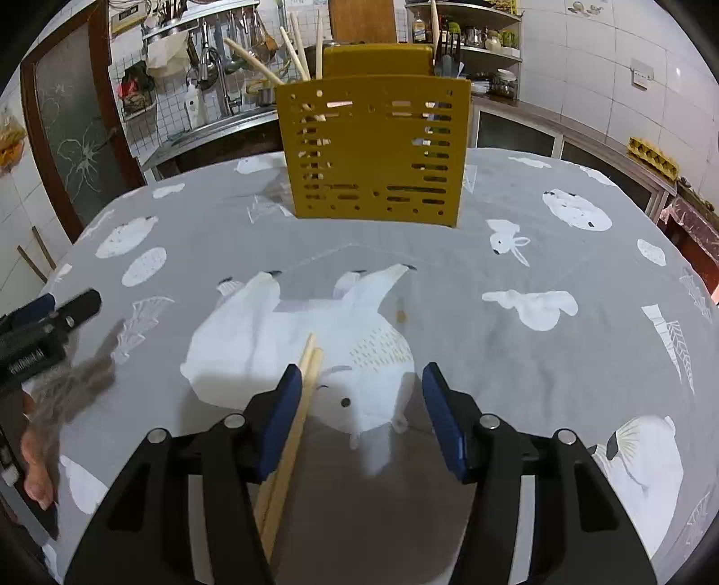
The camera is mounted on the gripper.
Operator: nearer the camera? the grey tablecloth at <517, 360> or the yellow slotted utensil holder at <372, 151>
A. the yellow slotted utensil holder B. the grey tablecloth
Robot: B.
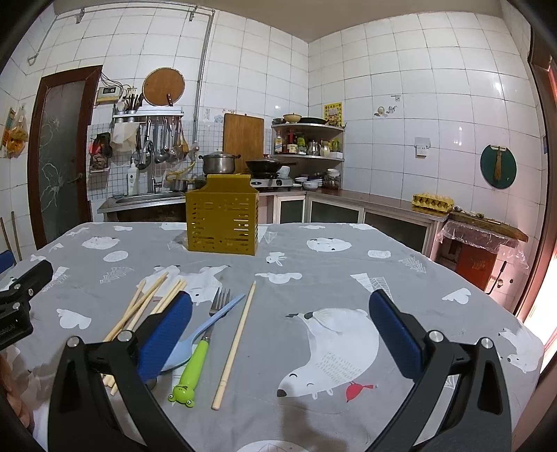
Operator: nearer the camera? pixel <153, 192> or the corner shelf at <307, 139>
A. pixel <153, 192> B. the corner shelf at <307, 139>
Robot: A.
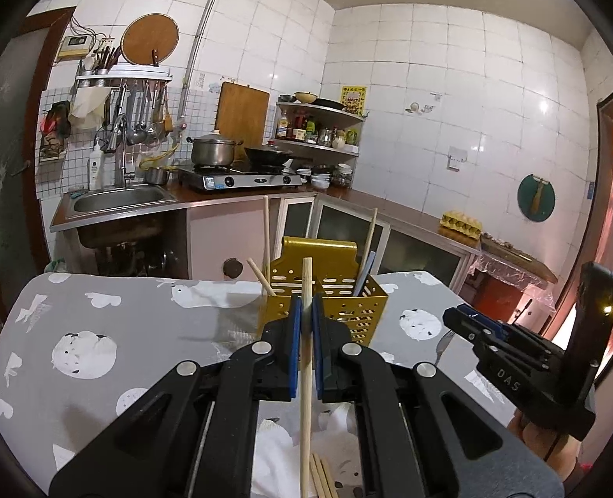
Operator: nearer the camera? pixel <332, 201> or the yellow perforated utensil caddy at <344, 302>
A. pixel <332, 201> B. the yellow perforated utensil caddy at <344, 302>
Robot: B.
